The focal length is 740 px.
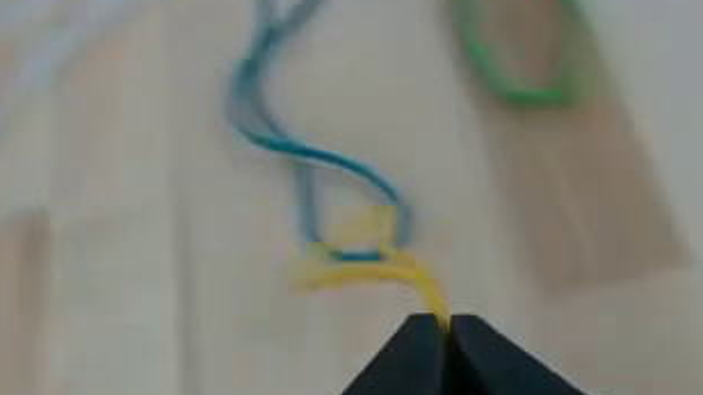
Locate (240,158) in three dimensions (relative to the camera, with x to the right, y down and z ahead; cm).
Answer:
(-3.4, -1.2, 22.9)

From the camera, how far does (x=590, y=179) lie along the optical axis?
195 millimetres

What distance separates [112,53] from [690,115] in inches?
7.51

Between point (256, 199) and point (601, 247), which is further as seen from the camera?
point (256, 199)

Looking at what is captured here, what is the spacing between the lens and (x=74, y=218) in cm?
23.5

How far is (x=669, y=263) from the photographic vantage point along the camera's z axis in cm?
17.8

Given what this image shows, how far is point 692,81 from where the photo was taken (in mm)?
201

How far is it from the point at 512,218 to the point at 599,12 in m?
0.073

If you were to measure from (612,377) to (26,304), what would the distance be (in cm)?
16.8

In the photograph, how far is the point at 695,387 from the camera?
16.3cm

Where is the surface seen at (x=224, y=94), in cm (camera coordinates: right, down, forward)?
(-4.1, -3.3, 24.3)

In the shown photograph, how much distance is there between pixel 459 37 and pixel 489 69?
0.055ft

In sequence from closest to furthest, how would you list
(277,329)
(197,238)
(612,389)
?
(612,389) → (277,329) → (197,238)

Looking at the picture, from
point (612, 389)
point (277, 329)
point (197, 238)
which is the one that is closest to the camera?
point (612, 389)

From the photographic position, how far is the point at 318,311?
7.77 inches

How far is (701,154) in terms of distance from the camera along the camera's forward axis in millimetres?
190

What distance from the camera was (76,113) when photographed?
0.257 metres

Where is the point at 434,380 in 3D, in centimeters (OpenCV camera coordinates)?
(0.9, 2.0, 8.2)

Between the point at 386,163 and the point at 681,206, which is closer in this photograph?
the point at 681,206

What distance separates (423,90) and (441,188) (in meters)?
0.035

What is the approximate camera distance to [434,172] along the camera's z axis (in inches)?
8.20

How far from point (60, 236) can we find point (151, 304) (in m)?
0.043

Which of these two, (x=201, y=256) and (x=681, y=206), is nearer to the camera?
(x=681, y=206)
